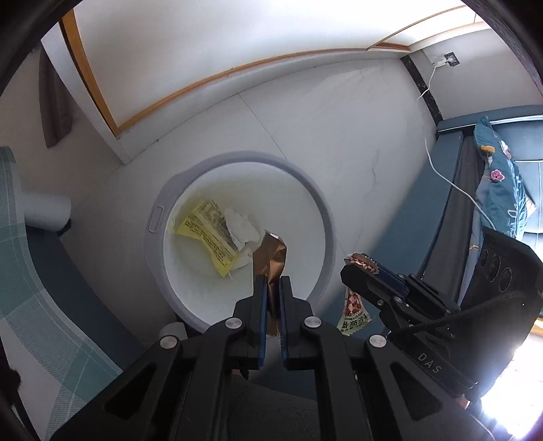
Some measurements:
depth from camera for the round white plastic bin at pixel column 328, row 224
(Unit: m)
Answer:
about 0.227 meters
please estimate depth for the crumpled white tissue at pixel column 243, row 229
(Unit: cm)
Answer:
about 35.9 centimeters
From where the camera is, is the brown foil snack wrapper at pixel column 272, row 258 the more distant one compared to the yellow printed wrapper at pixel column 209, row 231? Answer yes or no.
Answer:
no
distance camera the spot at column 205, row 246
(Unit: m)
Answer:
about 0.336 meters
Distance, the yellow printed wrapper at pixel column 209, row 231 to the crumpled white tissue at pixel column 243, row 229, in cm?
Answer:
about 5.9 centimeters
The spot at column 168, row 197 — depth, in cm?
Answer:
about 16.4 centimeters
